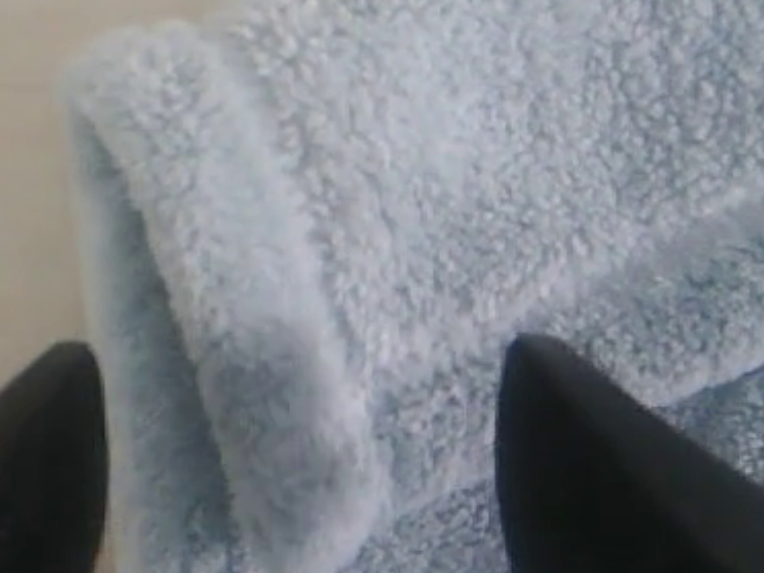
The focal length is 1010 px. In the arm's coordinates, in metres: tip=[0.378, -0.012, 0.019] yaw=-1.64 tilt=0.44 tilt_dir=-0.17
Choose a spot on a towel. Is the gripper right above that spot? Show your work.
Towel: at (637, 113)
Spot straight below the gripper: (310, 442)
Gap right in the image ≈ 0.049 m
Gap up in the image ≈ 0.045 m
Image right, in the arm's axes = (cos(yaw), sin(yaw)) = (cos(-1.64), sin(-1.64)) = (-0.069, -0.998)
Image up, in the arm's axes = (-sin(yaw), cos(yaw)) = (0.998, -0.069)
Move = gap right · image right + gap up · image up = 0.049 · (-0.069, -0.998) + 0.045 · (0.998, -0.069) = (0.042, -0.052) m
Target = tip + move = (0.378, -0.012) + (0.042, -0.052) = (0.420, -0.064) m
Length of the move = √(0.042² + (-0.052)²) = 0.067 m
Lined up (within 0.02 m)? 0.067 ≥ 0.02, so no
